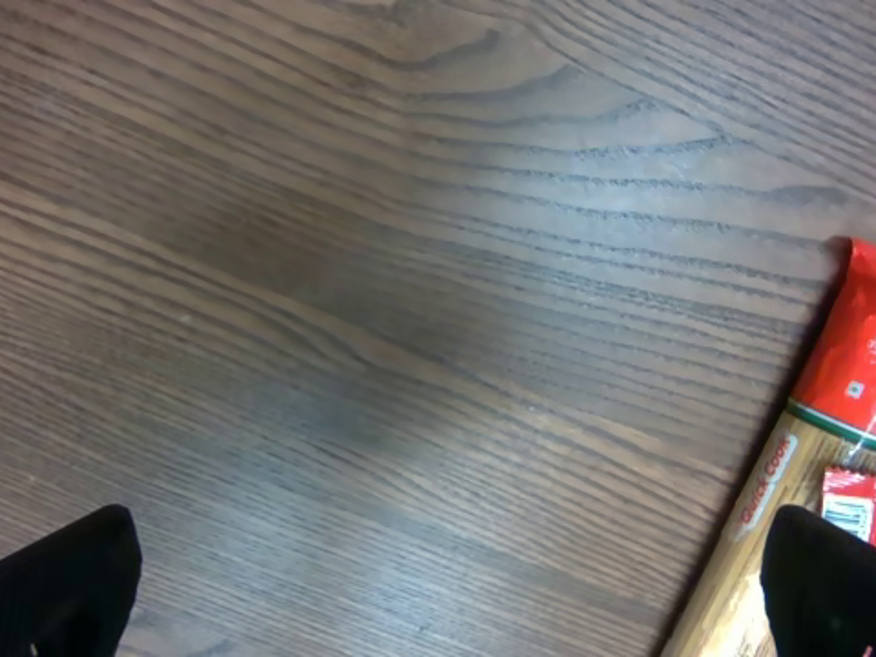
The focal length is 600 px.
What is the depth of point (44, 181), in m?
0.227
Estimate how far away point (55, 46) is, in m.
0.216
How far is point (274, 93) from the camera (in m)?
0.220
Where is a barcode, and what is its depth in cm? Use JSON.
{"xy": [847, 511], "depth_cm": 21.4}
